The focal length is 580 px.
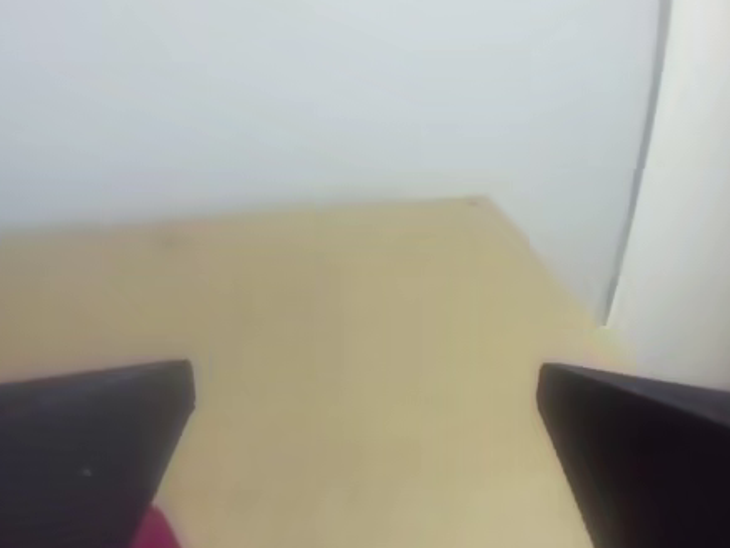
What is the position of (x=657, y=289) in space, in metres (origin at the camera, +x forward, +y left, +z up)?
(0.899, -0.502, -0.034)

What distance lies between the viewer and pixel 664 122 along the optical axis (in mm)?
721

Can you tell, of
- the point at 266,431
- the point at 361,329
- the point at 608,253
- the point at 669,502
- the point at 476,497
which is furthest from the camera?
the point at 608,253

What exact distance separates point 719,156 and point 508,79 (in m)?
0.419

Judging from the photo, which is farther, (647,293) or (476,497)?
(647,293)

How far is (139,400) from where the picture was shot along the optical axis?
3.40 inches

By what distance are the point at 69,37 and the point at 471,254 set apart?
0.463 metres

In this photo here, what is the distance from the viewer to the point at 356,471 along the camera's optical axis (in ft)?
0.956

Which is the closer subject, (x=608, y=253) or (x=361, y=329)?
(x=361, y=329)

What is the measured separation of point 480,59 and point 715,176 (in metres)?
0.480

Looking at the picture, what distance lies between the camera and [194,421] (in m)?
0.316

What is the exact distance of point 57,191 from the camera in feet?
1.948

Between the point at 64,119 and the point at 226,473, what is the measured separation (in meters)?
0.460

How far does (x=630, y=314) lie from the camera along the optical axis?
3.008 feet

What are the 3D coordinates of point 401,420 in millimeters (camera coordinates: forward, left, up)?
(322, -21, -84)

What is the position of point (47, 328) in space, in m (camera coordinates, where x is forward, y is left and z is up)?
(0.381, 0.236, -0.044)

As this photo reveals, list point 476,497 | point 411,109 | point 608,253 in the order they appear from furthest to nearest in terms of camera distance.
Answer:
point 608,253
point 411,109
point 476,497

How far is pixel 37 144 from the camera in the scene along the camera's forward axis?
56.0cm

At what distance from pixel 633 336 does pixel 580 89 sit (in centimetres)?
49.6

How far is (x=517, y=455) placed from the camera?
0.974ft

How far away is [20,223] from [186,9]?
324 millimetres

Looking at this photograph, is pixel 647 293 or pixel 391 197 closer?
pixel 391 197

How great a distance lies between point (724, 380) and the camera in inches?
44.18
